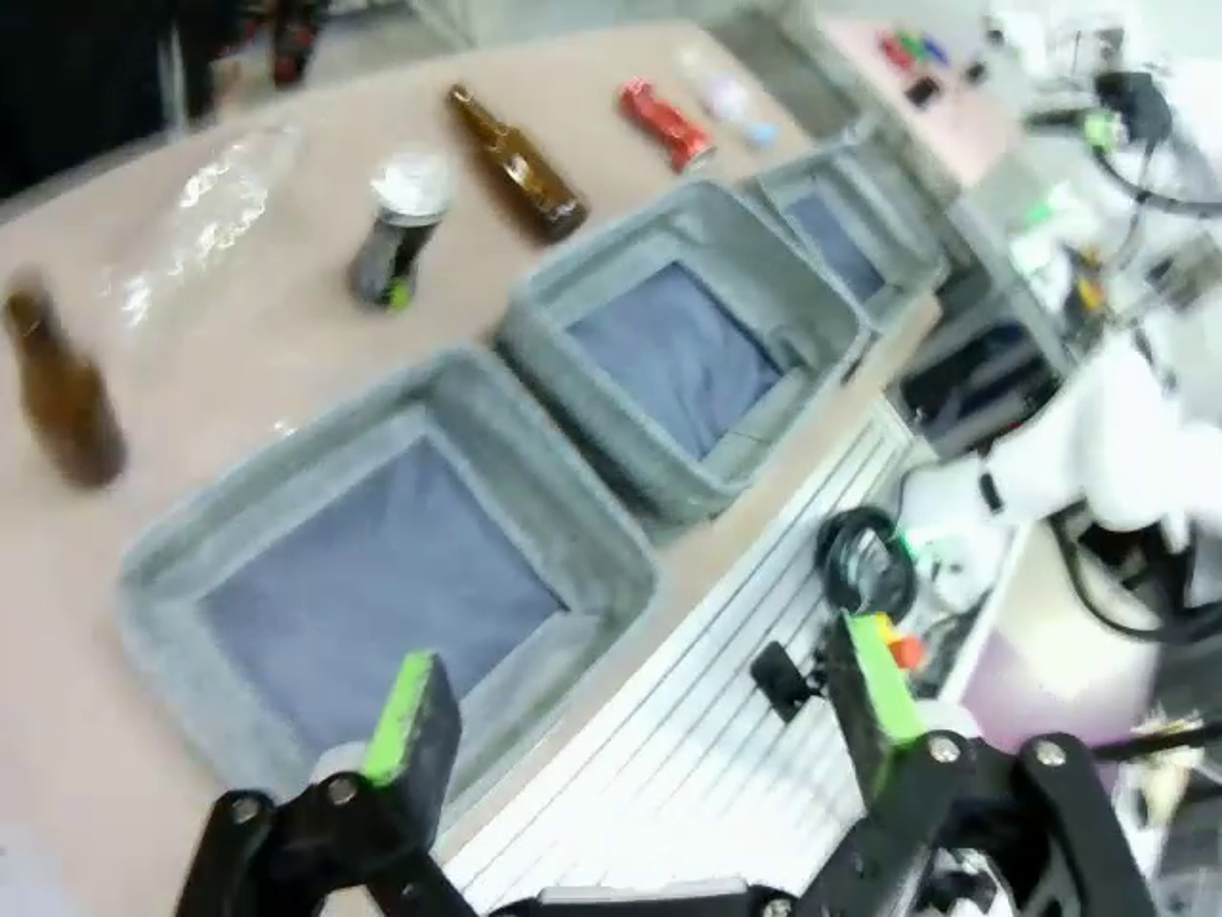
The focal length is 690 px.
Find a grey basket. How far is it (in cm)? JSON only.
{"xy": [701, 228], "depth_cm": 66.6}
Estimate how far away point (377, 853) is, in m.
0.083
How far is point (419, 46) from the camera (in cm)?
187.0
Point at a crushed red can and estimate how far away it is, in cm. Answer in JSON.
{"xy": [663, 123], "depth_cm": 72.5}
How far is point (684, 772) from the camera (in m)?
0.639
